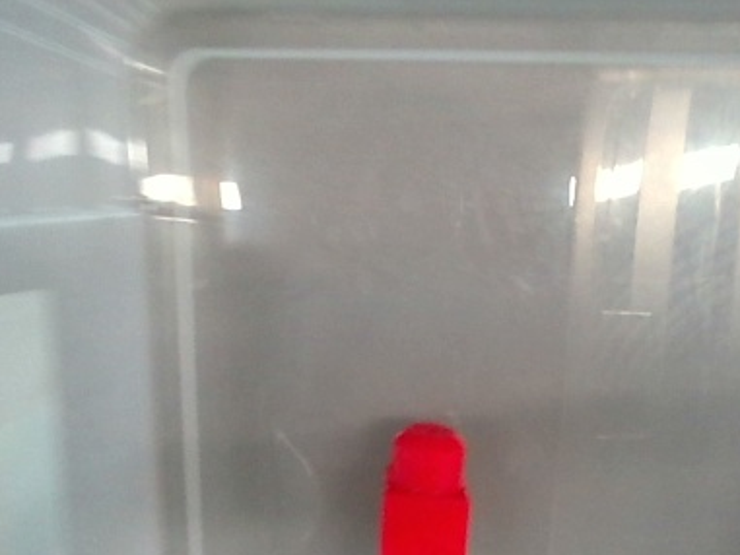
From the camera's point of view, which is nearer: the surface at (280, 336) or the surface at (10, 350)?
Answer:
Pretty sure it's the surface at (10, 350).
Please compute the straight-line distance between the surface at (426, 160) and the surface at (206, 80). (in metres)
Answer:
The distance is about 0.086 meters.
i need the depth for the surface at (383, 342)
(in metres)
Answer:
0.293 meters or so.
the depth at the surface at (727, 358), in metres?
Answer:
The depth is 0.287 meters.
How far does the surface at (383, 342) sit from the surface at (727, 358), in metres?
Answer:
0.135 meters or so.
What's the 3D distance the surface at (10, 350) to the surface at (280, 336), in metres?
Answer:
Somewhere around 0.097 meters.
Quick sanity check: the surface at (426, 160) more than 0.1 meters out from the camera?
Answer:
Yes.
